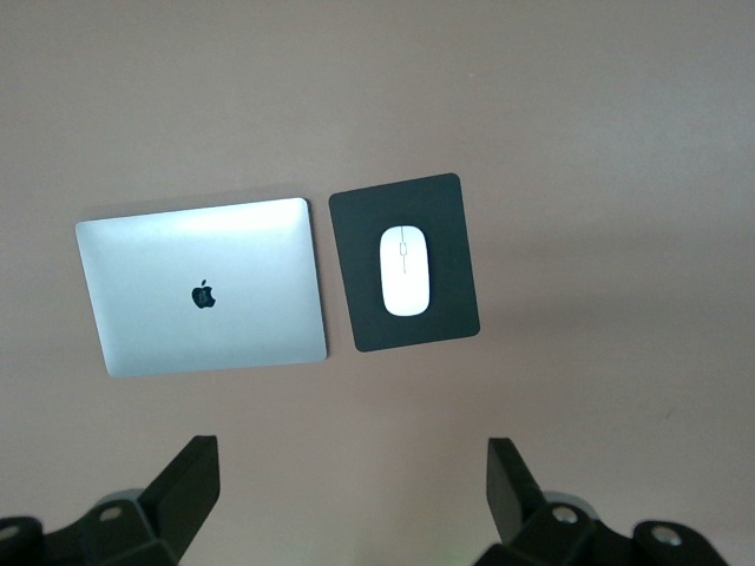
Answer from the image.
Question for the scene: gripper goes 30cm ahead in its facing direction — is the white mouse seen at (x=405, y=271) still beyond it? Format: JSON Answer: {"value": true}
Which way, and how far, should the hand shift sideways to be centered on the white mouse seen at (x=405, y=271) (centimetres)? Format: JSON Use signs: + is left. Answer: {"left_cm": -3.9}
